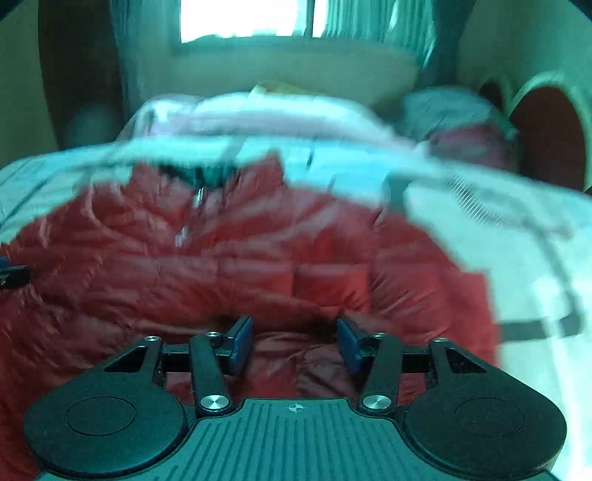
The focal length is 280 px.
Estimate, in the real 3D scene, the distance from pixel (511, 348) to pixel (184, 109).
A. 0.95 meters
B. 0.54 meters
A. 0.95 meters
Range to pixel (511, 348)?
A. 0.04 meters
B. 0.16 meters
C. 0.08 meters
B. 0.16 meters
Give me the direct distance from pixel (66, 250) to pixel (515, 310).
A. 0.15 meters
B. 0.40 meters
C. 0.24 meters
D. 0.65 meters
B. 0.40 meters
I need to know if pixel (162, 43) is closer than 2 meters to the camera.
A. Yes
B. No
A. Yes
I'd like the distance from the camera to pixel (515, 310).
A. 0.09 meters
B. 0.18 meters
B. 0.18 meters
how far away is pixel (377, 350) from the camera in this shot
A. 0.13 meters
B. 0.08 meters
B. 0.08 meters
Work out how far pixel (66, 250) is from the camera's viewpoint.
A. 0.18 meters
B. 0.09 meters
A. 0.18 meters
